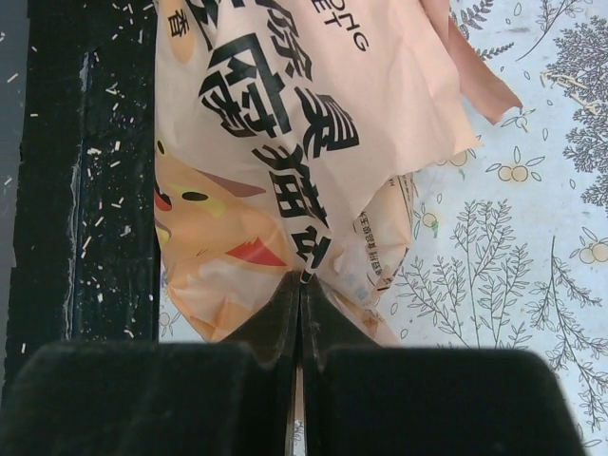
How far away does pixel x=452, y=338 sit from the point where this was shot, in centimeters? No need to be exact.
The distance between the lens and pixel x=452, y=338 is 22 cm.
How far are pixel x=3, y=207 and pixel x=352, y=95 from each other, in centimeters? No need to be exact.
A straight line from pixel x=3, y=207 to pixel x=352, y=95 would be 30 cm long.
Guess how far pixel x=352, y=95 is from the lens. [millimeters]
The camera is separated from pixel x=352, y=95 by 131 mm.
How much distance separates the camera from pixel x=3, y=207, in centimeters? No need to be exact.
The distance between the lens and pixel x=3, y=207 is 29 cm.
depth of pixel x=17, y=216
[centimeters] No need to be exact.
The estimated depth of pixel x=17, y=216 from the camera is 28 cm.
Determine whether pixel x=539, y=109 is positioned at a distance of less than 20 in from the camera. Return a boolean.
True
